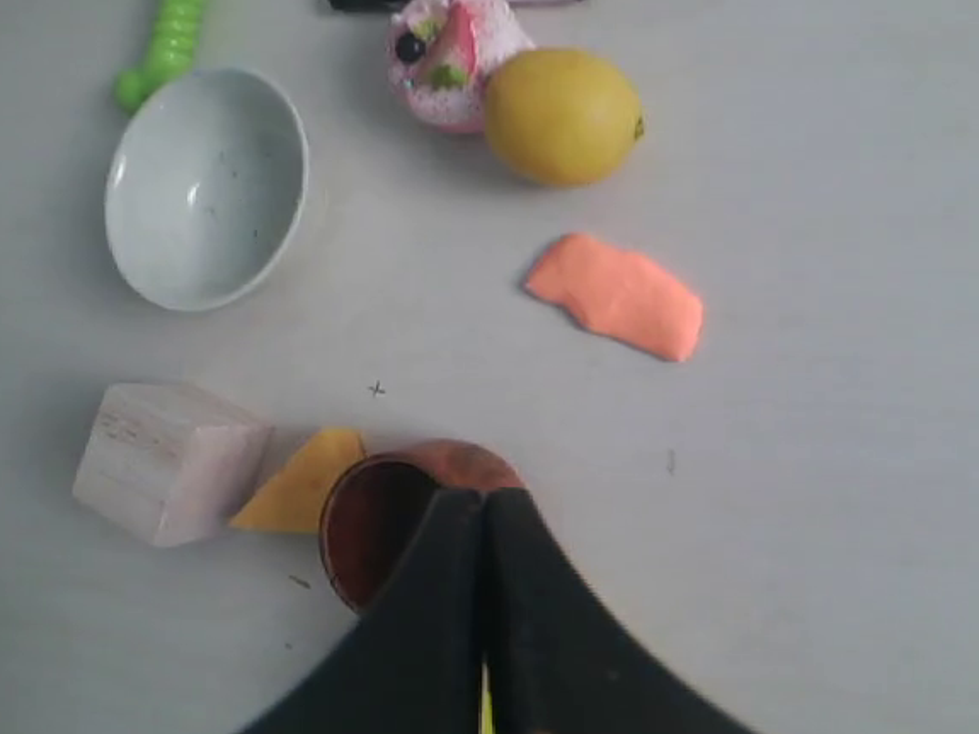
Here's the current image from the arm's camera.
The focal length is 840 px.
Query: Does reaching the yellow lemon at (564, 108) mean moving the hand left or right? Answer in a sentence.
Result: To center on the yellow lemon at (564, 108), the arm must translate right.
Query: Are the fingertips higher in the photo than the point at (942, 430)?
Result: No.
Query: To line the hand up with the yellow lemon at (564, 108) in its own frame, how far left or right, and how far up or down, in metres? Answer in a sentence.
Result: To center the yellow lemon at (564, 108) on the tool axis, the gripper moves 0.037 metres to the right and 0.034 metres up.
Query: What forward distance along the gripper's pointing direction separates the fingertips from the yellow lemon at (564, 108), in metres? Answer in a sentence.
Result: The yellow lemon at (564, 108) lies ahead of the gripper tips, along the gripper axis, by 0.248 metres.
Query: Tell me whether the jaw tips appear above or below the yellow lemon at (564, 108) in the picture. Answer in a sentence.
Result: The jaw tips appear below the yellow lemon at (564, 108) in the picture.
